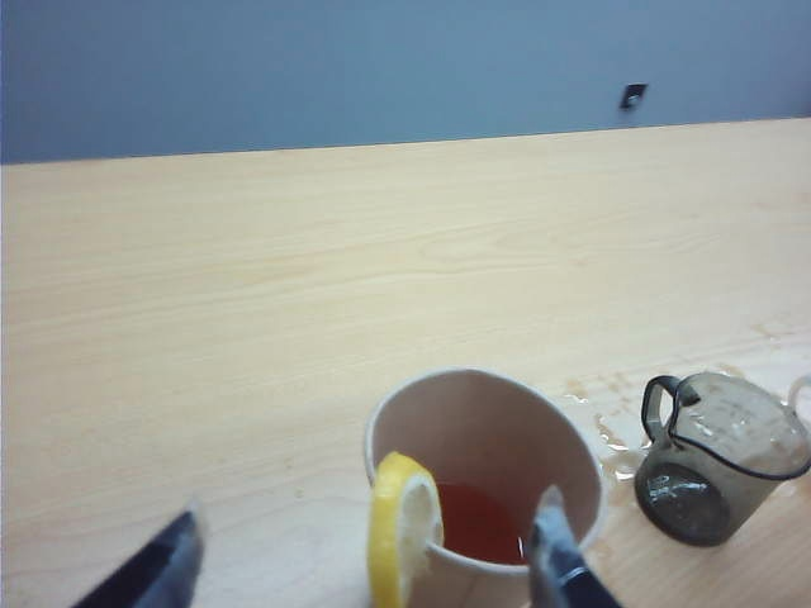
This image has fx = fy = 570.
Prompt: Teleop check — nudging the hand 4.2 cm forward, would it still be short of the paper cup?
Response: yep

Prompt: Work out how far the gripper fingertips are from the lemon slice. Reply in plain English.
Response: Right now, the lemon slice is 6.0 cm from the gripper tips.

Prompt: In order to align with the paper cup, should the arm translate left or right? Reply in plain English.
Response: Relative to my fingers, the paper cup is on my right.

